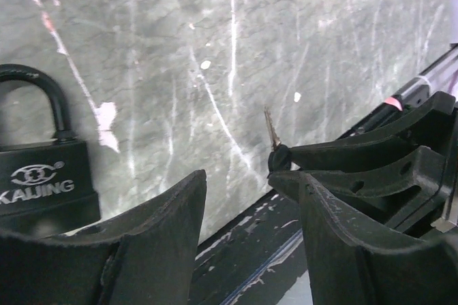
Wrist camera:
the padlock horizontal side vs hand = left
